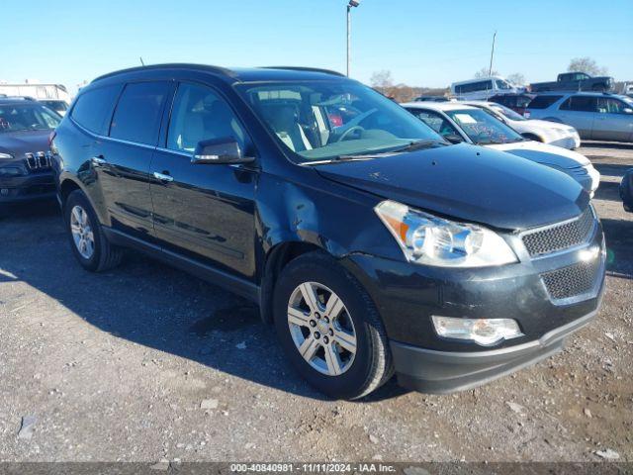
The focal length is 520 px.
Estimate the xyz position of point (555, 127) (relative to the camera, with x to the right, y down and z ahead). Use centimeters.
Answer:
(531, -245, 1154)

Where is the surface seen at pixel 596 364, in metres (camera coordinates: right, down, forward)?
(1.80, 0.81, 3.33)

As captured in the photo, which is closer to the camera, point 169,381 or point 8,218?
point 169,381

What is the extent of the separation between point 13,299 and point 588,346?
15.5 feet

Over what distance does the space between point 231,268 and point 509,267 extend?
6.11 feet

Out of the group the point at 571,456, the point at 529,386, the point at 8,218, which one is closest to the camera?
the point at 571,456

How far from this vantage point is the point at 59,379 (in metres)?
3.33

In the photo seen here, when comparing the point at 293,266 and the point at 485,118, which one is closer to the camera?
the point at 293,266

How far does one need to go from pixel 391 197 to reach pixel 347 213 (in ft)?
0.79

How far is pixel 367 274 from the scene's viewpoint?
2.61 metres

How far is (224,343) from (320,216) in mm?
1437

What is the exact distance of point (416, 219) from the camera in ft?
8.46

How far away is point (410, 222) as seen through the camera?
8.43 feet

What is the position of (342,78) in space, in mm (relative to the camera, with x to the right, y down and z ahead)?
(221, -1336, 4367)

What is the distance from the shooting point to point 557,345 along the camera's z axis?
273 centimetres

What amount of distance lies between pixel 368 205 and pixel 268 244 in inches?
30.1

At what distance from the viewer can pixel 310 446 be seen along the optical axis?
8.71ft

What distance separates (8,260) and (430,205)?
16.7 ft

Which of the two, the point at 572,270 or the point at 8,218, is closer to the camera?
the point at 572,270

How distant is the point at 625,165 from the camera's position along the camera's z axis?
12.0 meters

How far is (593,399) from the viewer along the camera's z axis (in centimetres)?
298

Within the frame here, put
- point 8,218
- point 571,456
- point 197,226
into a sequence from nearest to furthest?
point 571,456 → point 197,226 → point 8,218

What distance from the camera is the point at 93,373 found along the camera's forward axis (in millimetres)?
3391
